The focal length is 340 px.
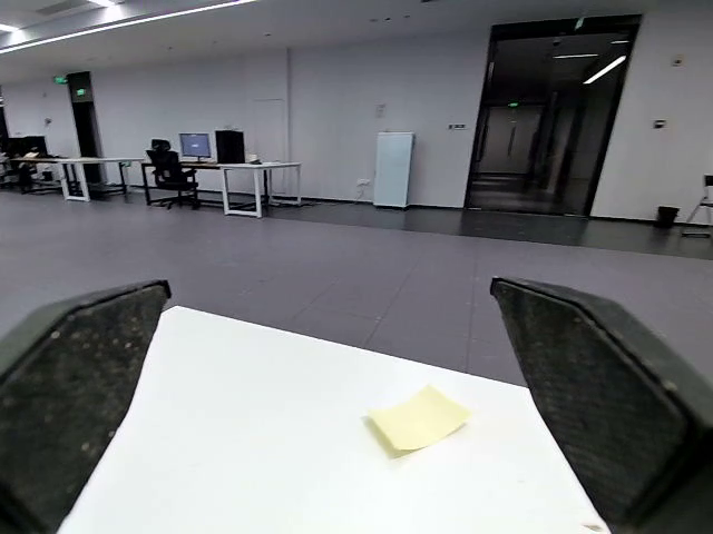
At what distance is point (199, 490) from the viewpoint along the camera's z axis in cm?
24.1

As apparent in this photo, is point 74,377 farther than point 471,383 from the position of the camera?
No

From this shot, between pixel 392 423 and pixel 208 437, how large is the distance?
0.516 feet

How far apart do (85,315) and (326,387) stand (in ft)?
0.998

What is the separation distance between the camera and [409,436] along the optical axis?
0.285 metres

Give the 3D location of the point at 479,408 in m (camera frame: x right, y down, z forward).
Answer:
(0.125, 0.126, 0.320)

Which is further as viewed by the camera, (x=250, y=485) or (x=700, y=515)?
(x=250, y=485)

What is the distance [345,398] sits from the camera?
331mm

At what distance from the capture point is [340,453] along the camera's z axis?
0.272 metres

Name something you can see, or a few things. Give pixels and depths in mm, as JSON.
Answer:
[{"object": "yellow sticky note", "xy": [418, 418], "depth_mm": 304}]

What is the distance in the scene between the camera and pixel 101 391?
0.070 metres

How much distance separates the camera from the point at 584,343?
6.3 centimetres

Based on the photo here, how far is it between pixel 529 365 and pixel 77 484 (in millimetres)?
98

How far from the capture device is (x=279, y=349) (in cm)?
41.5

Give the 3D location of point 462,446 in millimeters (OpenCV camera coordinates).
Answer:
(95, 141, 278)

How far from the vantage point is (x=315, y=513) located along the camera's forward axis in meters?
0.225

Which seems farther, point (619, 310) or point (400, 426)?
point (400, 426)

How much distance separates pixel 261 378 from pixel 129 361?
0.300 m
